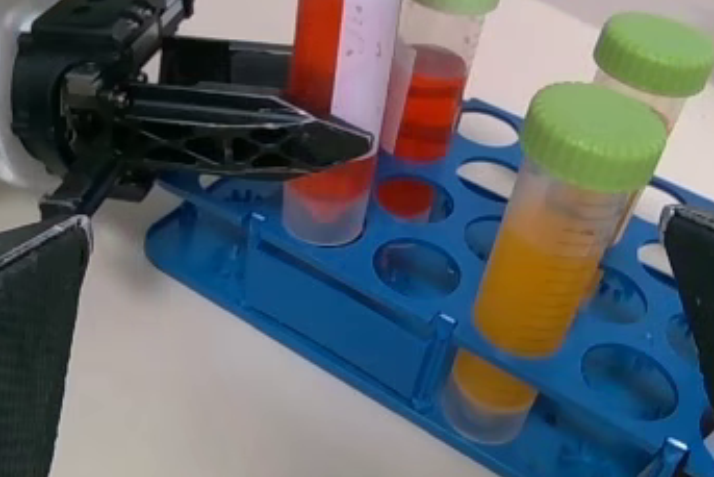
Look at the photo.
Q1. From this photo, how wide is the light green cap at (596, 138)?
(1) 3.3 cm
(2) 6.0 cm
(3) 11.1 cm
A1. (1) 3.3 cm

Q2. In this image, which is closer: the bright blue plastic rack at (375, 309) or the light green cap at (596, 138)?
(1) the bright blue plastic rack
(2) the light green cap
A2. (2) the light green cap

